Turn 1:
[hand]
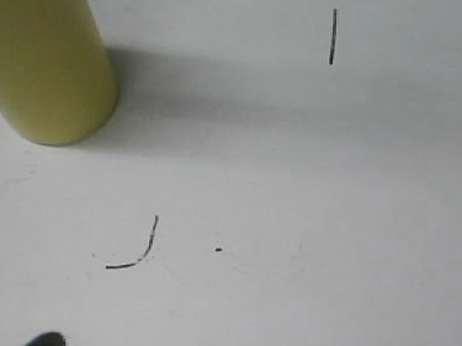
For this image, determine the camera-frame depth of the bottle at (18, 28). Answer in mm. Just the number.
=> 246
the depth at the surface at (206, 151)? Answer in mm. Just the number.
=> 333
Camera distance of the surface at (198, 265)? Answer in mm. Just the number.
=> 307
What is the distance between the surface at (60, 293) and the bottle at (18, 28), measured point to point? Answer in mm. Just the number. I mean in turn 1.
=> 128
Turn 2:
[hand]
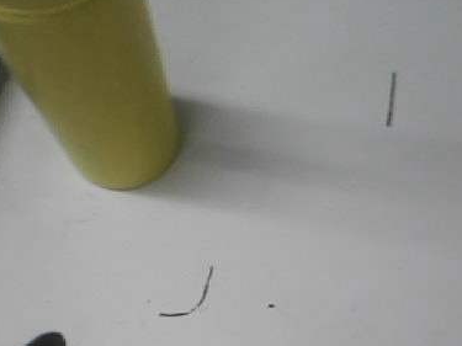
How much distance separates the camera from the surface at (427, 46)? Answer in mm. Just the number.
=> 376
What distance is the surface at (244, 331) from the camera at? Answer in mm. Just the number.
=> 301
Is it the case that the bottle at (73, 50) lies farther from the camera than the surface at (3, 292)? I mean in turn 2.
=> No
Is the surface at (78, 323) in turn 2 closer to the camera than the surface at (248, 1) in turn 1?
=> Yes
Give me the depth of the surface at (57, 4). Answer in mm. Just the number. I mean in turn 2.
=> 206
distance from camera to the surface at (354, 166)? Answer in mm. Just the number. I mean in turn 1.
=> 328
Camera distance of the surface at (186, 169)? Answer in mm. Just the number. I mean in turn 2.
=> 342
